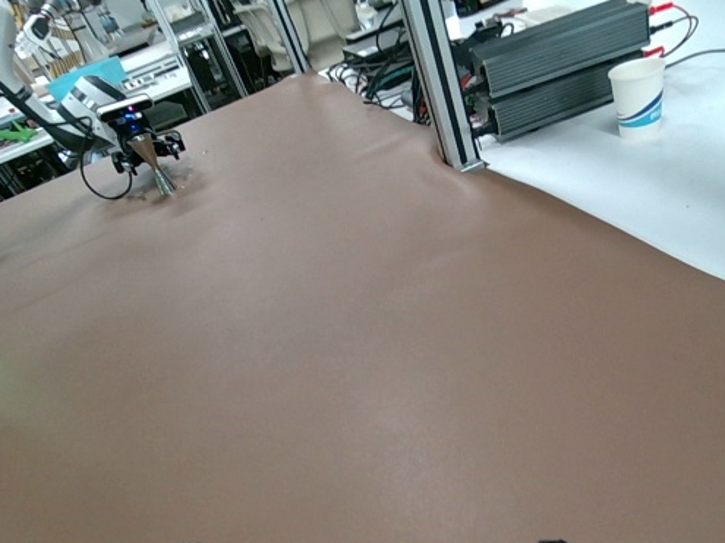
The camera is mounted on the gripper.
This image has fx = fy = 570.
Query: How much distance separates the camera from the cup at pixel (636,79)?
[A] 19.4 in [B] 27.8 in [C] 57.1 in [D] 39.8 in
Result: [B]
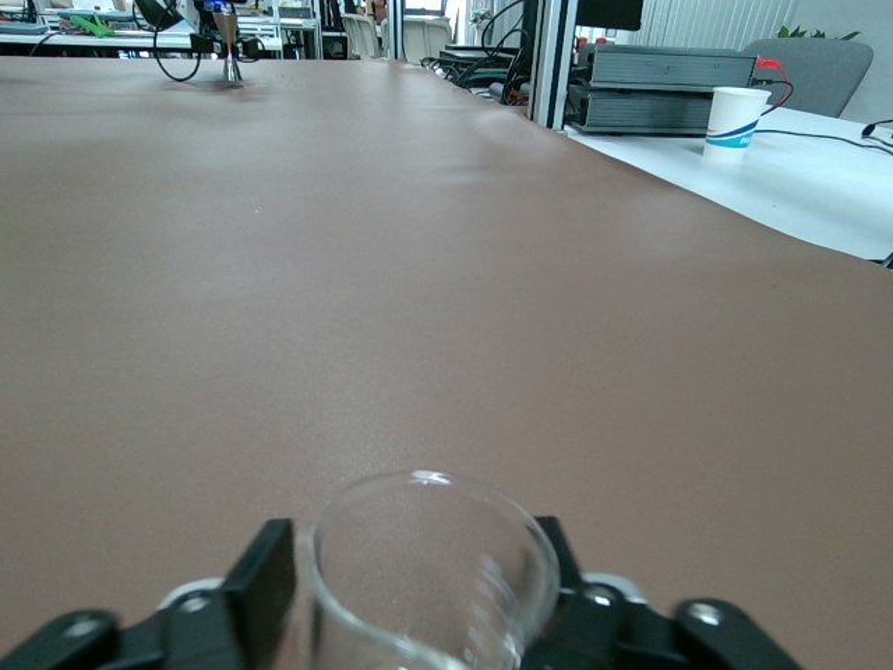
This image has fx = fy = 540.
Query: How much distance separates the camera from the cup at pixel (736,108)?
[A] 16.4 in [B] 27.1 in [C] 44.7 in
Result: [B]
